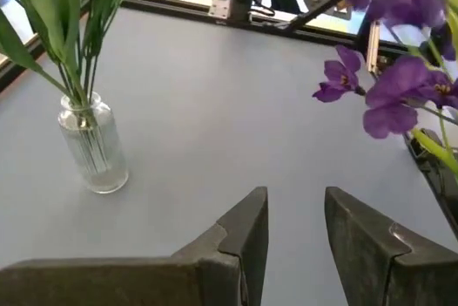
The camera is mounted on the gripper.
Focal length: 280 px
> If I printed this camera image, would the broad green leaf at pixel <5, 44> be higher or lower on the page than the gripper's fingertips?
Higher
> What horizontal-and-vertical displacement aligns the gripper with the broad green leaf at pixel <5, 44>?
Left by 21 cm, up by 6 cm
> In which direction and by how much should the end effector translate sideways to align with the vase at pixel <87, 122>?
Left by 20 cm
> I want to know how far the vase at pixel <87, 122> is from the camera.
29 cm
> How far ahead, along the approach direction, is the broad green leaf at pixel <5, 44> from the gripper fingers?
13 cm
